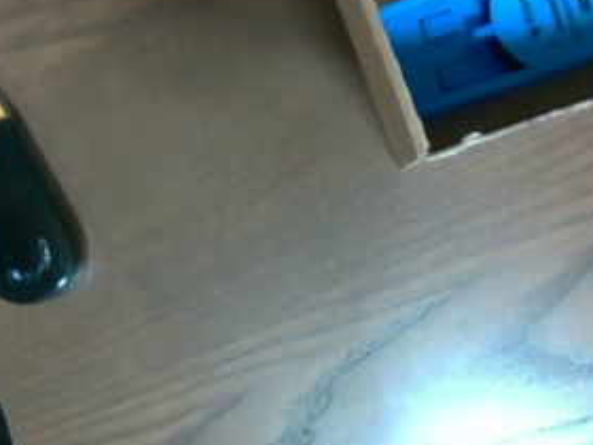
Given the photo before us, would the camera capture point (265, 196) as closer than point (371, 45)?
No

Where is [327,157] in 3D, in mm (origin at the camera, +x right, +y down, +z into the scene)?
(15, -31, 323)

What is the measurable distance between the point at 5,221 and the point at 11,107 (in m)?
0.06

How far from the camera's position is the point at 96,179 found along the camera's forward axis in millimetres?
332

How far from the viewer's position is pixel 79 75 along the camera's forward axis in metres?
0.33

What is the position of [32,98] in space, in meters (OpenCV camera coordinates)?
(-0.127, -0.060, 0.333)

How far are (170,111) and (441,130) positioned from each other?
0.418 feet

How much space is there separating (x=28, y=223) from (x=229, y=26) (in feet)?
0.42

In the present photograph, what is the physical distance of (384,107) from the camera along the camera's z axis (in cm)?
28.7

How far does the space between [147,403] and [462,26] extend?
22.7cm

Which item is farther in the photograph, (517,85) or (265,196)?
(265,196)

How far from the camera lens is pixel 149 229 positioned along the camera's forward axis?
33.1cm

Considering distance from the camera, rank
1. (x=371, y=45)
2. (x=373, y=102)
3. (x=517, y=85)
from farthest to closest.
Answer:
(x=373, y=102) → (x=517, y=85) → (x=371, y=45)

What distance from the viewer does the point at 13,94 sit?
1.095 feet

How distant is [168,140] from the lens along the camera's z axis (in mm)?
329

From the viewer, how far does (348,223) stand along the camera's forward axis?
12.72 inches

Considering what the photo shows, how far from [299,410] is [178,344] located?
0.07 meters

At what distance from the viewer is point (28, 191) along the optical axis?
31.6cm

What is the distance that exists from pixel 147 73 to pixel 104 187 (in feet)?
0.19

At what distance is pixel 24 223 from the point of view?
0.32 metres

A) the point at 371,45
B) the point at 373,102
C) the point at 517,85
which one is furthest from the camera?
the point at 373,102

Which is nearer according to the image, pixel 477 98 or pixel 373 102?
pixel 477 98

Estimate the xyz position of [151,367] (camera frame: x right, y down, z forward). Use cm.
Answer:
(-6.9, 6.9, 33.3)
